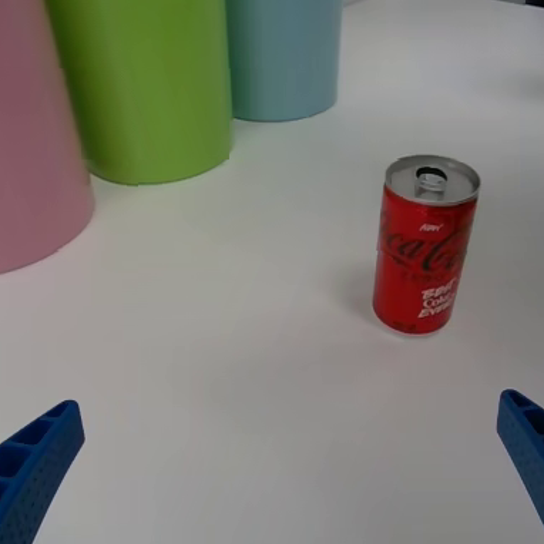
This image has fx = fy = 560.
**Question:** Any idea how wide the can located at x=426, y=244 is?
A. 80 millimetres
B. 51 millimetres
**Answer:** B

